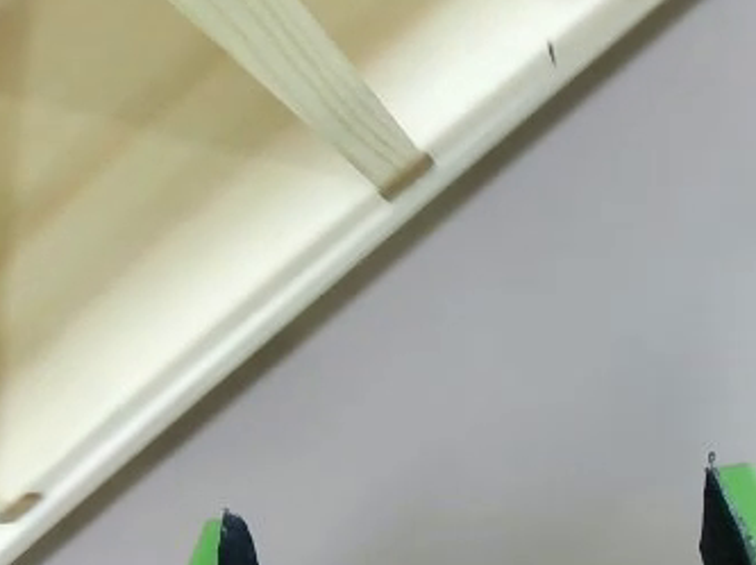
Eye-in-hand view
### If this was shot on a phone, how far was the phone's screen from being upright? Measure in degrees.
about 71 degrees

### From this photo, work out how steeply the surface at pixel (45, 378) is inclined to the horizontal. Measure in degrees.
about 2 degrees

